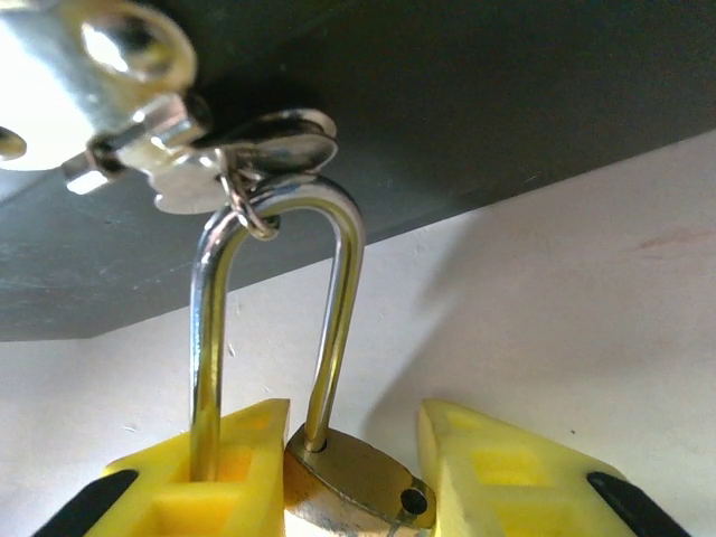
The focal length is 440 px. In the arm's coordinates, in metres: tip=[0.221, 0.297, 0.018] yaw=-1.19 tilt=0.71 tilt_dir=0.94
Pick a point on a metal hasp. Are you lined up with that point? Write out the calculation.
Metal hasp: at (67, 67)
Going straight down, the gripper lands at: (362, 426)
Offset right in the image ≈ -0.001 m
Offset up in the image ≈ 0.044 m
Image right, in the arm's axes = (cos(yaw), sin(yaw)) = (cos(-1.19), sin(-1.19)) = (0.372, -0.928)
Image up, in the arm's axes = (-sin(yaw), cos(yaw)) = (0.928, 0.372)
Move = offset right * image right + offset up * image up = -0.001 * (0.372, -0.928) + 0.044 * (0.928, 0.372) = (0.040, 0.017) m
Goal = tip + move = (0.221, 0.297) + (0.040, 0.017) = (0.261, 0.314) m
Length of the move = sqrt(0.040^2 + 0.017^2) = 0.043 m
Lined up (within 0.02 m)? 0.043 >= 0.02, so no
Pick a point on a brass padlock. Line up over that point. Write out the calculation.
Brass padlock: at (347, 492)
Going straight down, the gripper lands at: (362, 426)
Offset right in the image ≈ 0.003 m
Offset up in the image ≈ -0.009 m
Image right, in the arm's axes = (cos(yaw), sin(yaw)) = (cos(-1.19), sin(-1.19)) = (0.372, -0.928)
Image up, in the arm's axes = (-sin(yaw), cos(yaw)) = (0.928, 0.372)
Move = offset right * image right + offset up * image up = 0.003 * (0.372, -0.928) + (-0.009) * (0.928, 0.372) = (-0.007, -0.006) m
Goal = tip + move = (0.221, 0.297) + (-0.007, -0.006) = (0.214, 0.291) m
Length of the move = sqrt((-0.007)^2 + (-0.006)^2) = 0.009 m
Lined up before the move (within 0.02 m)? 0.009 < 0.02, so yes
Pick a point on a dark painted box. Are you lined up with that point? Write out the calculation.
Dark painted box: at (470, 101)
Going straight down, the gripper lands at: (362, 426)
Offset right in the image ≈ 0.029 m
Offset up in the image ≈ 0.052 m
Image right, in the arm's axes = (cos(yaw), sin(yaw)) = (cos(-1.19), sin(-1.19)) = (0.372, -0.928)
Image up, in the arm's axes = (-sin(yaw), cos(yaw)) = (0.928, 0.372)
Move = offset right * image right + offset up * image up = 0.029 * (0.372, -0.928) + 0.052 * (0.928, 0.372) = (0.059, -0.008) m
Goal = tip + move = (0.221, 0.297) + (0.059, -0.008) = (0.280, 0.289) m
Length of the move = sqrt(0.059^2 + (-0.008)^2) = 0.060 m
Lined up (within 0.02 m)? 0.060 >= 0.02, so no
